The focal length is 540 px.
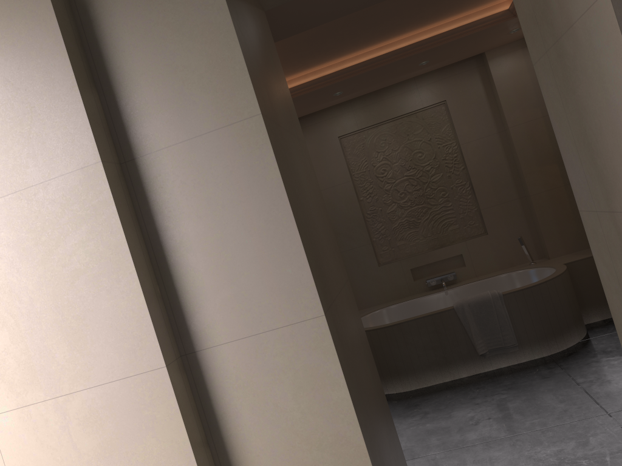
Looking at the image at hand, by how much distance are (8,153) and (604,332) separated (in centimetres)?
417

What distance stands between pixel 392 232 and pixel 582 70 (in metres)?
3.50

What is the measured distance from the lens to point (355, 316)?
2236 millimetres

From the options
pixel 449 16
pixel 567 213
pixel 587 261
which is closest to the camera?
pixel 449 16

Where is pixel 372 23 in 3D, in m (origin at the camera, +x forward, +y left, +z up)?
(3.67, -0.42, 1.43)

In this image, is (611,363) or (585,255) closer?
(611,363)

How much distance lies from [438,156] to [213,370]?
3943 millimetres

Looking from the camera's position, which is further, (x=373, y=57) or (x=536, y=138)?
(x=536, y=138)

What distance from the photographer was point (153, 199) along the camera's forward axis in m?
1.68

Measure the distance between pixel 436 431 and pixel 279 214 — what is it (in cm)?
232

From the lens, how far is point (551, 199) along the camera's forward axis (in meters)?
4.82

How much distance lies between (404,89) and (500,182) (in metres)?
1.26

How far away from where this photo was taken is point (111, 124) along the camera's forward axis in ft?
5.55

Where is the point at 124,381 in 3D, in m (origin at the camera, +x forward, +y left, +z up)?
(1.61, 0.56, -0.44)

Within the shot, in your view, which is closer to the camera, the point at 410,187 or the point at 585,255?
the point at 585,255

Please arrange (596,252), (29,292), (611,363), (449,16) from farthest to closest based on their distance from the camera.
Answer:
(449,16)
(611,363)
(596,252)
(29,292)

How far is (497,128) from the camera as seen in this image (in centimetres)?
500

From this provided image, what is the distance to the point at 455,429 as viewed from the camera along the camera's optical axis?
10.8 feet

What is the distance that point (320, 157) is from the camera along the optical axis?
528 centimetres

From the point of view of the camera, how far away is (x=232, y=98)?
64.0 inches

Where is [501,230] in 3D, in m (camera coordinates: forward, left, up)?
(5.05, -1.78, 0.03)

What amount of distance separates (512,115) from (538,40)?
292 centimetres

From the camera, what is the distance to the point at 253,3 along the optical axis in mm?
2153
